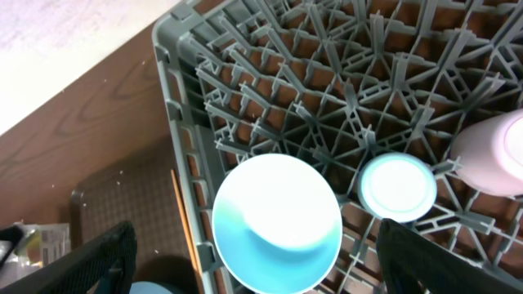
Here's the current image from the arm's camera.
Input: what's the side-to-side gap from the fingers to the pinkish-white cup at (487, 146)
Report lengths in centimeters.
Output: 17.6 cm to the right
Input: Is the gripper going to be short of the pinkish-white cup at (487, 146) even after moving 14 cm in the direction it points? Answer yes or no.
Output: no
